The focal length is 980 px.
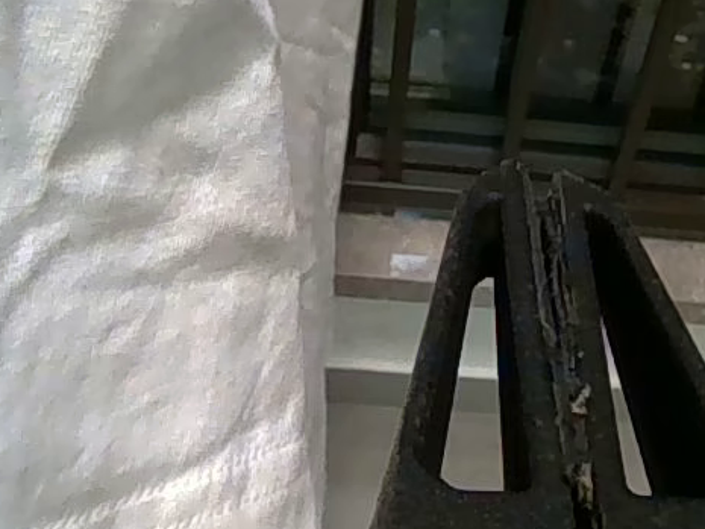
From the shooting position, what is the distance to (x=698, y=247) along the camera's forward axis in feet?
3.58

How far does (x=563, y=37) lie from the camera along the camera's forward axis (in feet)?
3.15

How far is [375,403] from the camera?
4.187ft

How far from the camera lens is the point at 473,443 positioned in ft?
4.00

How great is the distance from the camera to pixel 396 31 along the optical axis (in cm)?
96.1

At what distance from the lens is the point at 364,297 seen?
1092 millimetres

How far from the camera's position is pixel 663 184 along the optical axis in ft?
3.59

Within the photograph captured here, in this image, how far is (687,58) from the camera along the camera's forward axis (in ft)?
3.24
